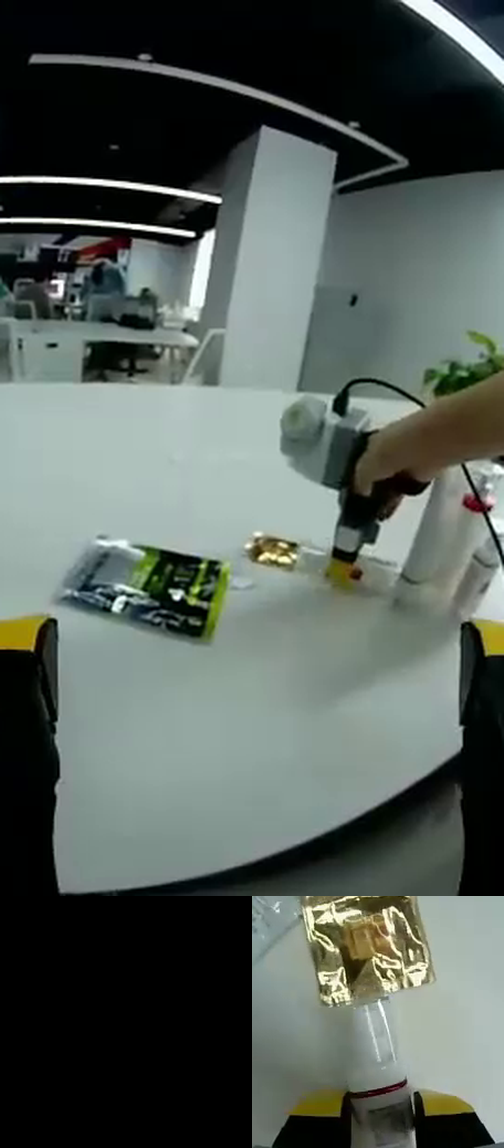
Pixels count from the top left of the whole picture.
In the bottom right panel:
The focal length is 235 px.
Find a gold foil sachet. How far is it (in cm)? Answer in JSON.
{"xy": [364, 941], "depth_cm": 12.4}
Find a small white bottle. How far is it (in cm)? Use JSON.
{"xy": [370, 1044], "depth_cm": 12.4}
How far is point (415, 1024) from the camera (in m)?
0.129
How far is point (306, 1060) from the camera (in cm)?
12.1
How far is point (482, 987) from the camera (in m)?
0.134
